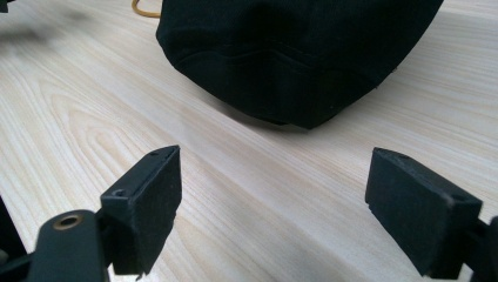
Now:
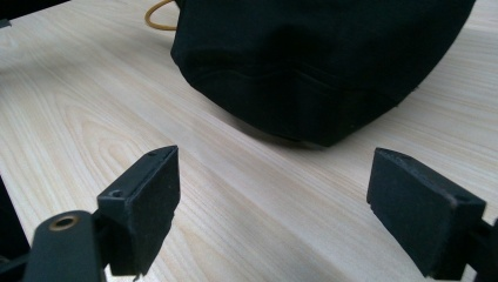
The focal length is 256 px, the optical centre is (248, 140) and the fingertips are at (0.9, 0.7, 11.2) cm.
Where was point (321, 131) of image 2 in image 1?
[301, 112]
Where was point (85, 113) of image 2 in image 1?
[71, 102]
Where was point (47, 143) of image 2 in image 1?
[33, 133]
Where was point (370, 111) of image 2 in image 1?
[350, 92]
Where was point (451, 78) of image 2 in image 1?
[434, 61]
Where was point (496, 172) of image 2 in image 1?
[476, 153]
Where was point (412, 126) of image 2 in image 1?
[394, 109]
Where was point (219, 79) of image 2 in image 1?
[200, 60]
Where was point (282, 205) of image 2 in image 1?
[268, 187]
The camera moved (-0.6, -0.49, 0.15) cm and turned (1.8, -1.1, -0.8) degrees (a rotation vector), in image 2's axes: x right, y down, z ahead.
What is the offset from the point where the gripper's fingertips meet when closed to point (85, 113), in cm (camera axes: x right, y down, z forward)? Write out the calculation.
Same point in image 1: (71, 102)
Lens distortion: small
Without the rotation = (71, 102) rotated by (-1.8, 1.1, 0.8) degrees = (79, 108)
Shift in x = 79 - 85 = -6 px, too small to triangulate
Depth ~ 24.4 cm
Right of the camera ~ -15.7 cm
Down from the camera ~ -2.6 cm
Offset = (right, down, depth) - fingertips = (-15.7, -2.6, 24.4) - (0.9, 0.7, 11.2) = (-16.6, -3.3, 13.2) cm
If I closed now, would that point be between the fingertips? no
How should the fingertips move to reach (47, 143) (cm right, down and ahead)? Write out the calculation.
Same point in image 1: (33, 133)
Lens distortion: small
Without the rotation = (33, 133) rotated by (-1.8, 1.1, 0.8) degrees = (41, 138)
Shift in x = 41 - 47 = -6 px, too small to triangulate
Depth ~ 22.0 cm
Right of the camera ~ -17.5 cm
Down from the camera ~ 0.3 cm
Offset = (right, down, depth) - fingertips = (-17.5, 0.3, 22.0) - (0.9, 0.7, 11.2) = (-18.4, -0.4, 10.8) cm
If I closed now, would that point be between the fingertips? no
